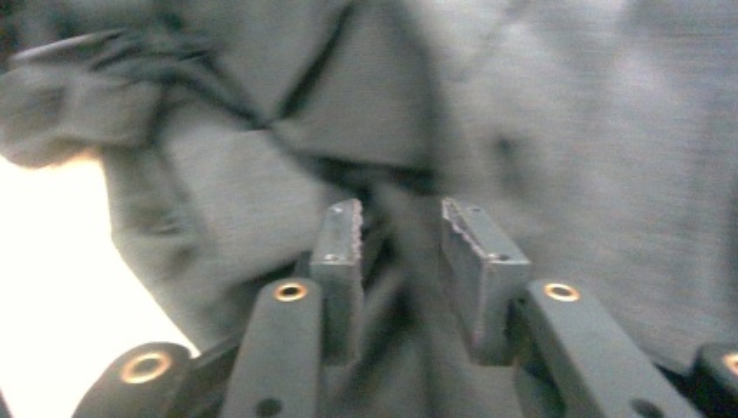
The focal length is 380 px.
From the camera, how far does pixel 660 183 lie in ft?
0.54

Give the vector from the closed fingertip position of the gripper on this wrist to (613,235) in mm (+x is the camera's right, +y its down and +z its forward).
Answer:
(96, 5, 49)

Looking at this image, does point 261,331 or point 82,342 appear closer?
point 261,331

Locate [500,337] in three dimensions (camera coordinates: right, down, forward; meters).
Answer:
(0.027, 0.027, 0.078)

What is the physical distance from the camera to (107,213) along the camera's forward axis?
222 mm

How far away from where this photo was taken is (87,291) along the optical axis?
200 mm

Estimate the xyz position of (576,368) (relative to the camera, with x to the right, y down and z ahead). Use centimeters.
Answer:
(2.9, 2.2, 5.2)

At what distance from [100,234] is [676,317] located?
0.922ft

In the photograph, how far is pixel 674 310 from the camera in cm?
14.2

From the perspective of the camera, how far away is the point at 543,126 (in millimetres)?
175

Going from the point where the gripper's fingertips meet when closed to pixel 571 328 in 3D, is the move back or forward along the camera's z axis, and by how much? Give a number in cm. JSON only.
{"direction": "back", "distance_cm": 5.2}

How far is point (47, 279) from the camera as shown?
20.7cm

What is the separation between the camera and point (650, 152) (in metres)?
0.17

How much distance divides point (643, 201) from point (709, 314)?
0.05 m

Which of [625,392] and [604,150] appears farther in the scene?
[604,150]

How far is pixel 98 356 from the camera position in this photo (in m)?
0.18

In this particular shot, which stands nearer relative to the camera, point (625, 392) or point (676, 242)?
point (625, 392)

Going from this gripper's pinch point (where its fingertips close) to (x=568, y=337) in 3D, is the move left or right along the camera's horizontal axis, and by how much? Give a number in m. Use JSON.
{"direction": "right", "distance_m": 0.022}

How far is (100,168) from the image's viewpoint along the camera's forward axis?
0.24 m

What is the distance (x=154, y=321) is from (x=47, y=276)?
74mm

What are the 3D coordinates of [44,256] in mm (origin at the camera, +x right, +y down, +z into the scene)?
(-185, 28, 214)

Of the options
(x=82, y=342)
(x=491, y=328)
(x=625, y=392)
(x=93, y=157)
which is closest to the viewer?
(x=625, y=392)

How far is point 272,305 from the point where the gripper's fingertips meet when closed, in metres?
0.05

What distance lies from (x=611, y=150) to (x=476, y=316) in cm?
13.5

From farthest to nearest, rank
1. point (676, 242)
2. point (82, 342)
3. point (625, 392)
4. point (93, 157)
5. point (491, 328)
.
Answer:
point (93, 157)
point (82, 342)
point (676, 242)
point (491, 328)
point (625, 392)
